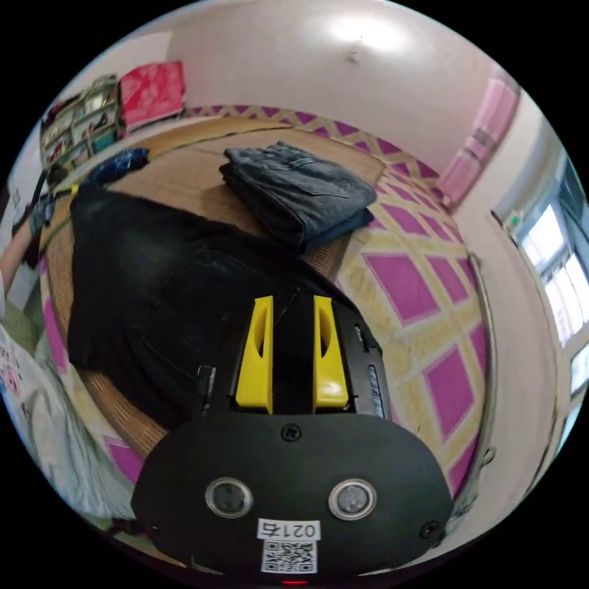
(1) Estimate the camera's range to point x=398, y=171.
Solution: 111.6 centimeters
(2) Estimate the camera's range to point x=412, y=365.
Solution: 27.5 centimeters
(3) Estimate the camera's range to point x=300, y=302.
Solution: 26.6 centimeters
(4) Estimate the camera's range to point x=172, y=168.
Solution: 44.0 centimeters
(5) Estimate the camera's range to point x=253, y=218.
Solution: 35.5 centimeters
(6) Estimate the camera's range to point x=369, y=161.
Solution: 96.0 centimeters
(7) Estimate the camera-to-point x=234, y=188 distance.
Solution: 36.1 centimeters
